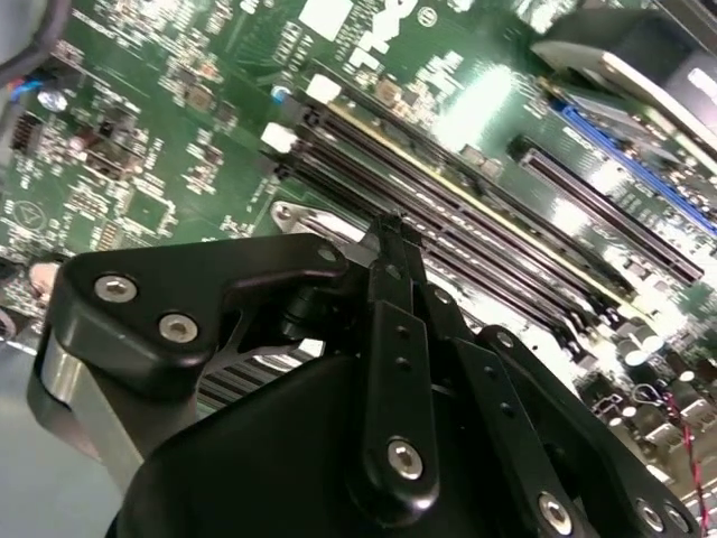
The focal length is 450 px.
Which is nearer to the camera, would you say: the surface at 134,271 or the surface at 453,341?
Options: the surface at 134,271 | the surface at 453,341
the surface at 134,271
which one closer to camera, the surface at 420,367 or the surface at 138,21?
Options: the surface at 420,367 | the surface at 138,21
the surface at 420,367
Checking: how far is the surface at 652,262 from my camera right now?
Options: 6.6 inches | 3.9 inches
6.6 inches
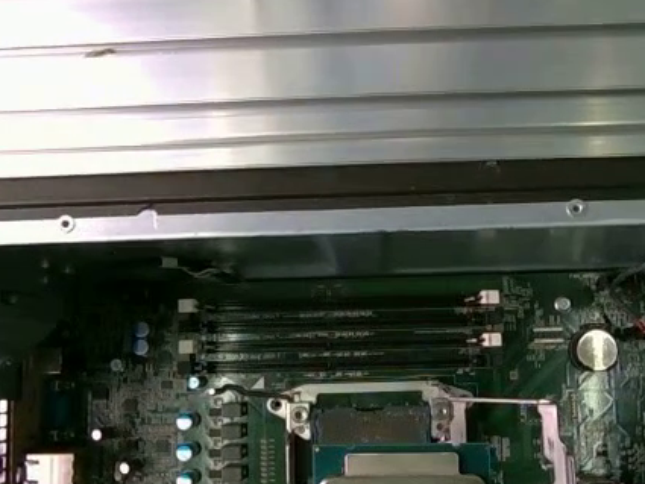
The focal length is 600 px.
Which is nearer to the camera, would you say: the surface at 154,304 or the surface at 34,219?
Options: the surface at 34,219 | the surface at 154,304
the surface at 34,219
Checking: how far is the surface at 134,326 from my camera right now?
Options: 19.2 inches | 12.1 inches
12.1 inches
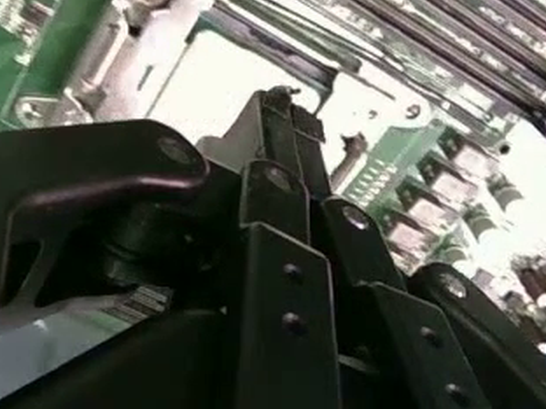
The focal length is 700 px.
Which is nearer to the camera, would you say: the surface at 167,172 or the surface at 163,51?
Options: the surface at 163,51 | the surface at 167,172
the surface at 167,172
Checking: how far is the surface at 172,13 from my camera right now?
Options: 11.5 inches | 6.9 inches
6.9 inches
